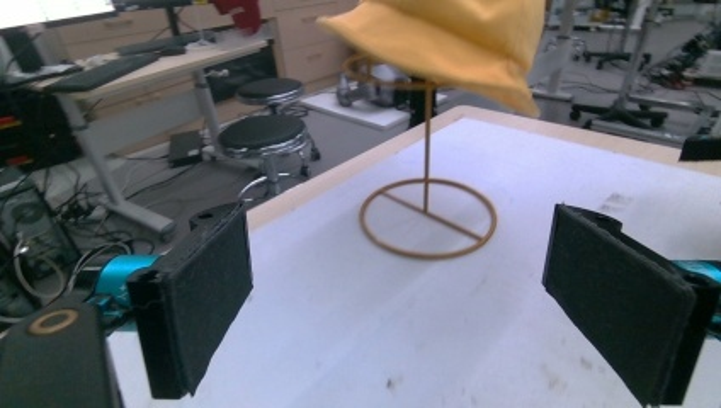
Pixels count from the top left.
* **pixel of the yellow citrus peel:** Not in frame.
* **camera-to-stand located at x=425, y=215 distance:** 44 cm.
